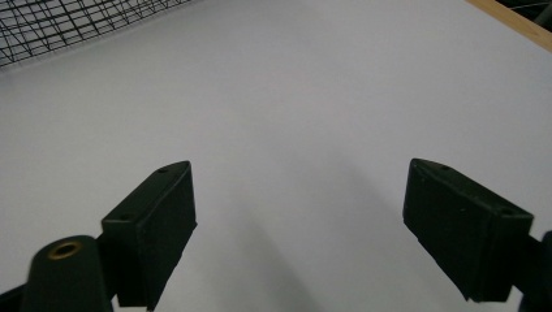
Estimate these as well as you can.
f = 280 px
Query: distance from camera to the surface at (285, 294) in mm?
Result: 155 millimeters
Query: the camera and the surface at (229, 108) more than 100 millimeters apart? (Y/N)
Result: Y
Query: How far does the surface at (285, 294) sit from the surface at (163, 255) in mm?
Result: 102 millimeters
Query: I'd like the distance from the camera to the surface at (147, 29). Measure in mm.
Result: 252 millimeters
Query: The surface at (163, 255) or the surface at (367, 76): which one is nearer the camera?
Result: the surface at (163, 255)
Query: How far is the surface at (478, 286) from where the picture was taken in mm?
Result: 69 millimeters
